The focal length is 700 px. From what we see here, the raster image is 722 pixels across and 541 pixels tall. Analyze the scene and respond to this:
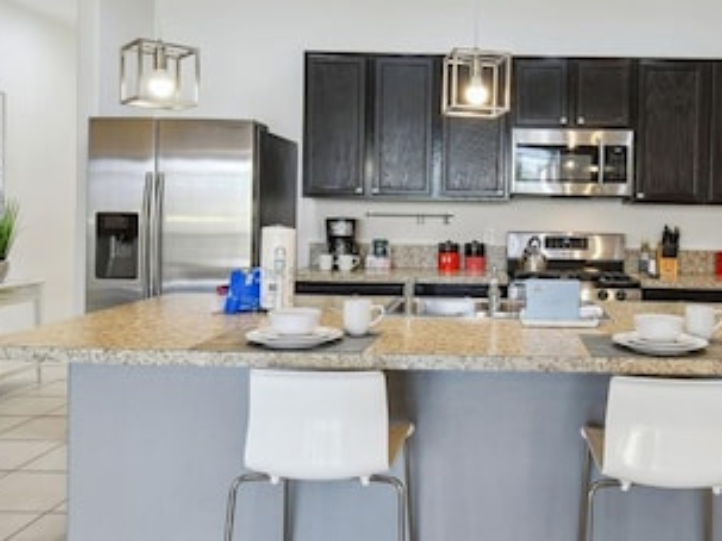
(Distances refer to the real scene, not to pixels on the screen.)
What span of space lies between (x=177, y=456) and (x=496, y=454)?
1028mm

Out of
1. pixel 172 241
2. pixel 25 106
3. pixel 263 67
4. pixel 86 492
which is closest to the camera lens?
pixel 86 492

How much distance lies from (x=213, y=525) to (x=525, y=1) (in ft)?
12.6

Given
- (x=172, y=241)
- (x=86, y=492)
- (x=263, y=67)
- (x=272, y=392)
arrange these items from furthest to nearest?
(x=263, y=67)
(x=172, y=241)
(x=86, y=492)
(x=272, y=392)

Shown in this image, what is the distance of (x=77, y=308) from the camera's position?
4.90m

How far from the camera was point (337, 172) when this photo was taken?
473cm

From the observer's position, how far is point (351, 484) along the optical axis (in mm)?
2376

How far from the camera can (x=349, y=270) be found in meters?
4.72

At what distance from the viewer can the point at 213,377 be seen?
2422mm

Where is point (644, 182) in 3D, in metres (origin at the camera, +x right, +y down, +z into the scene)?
(1.88, -0.58, 4.32)

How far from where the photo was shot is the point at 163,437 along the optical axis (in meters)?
2.46

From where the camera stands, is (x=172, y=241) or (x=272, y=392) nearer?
(x=272, y=392)

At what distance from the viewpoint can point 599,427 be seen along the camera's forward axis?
6.90 ft

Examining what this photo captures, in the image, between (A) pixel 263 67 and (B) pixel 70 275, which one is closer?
(A) pixel 263 67

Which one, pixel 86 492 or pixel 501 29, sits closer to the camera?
pixel 86 492

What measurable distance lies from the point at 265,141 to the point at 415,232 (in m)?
1.25

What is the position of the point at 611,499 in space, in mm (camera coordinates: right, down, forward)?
(820, 746, 2207)

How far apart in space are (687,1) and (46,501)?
473 cm

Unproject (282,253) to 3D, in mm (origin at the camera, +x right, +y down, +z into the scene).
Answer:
(-265, -69, 2652)

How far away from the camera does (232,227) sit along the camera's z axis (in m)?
4.18

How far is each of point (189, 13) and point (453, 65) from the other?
128 inches

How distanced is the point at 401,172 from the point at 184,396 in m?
2.57

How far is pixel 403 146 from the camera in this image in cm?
462
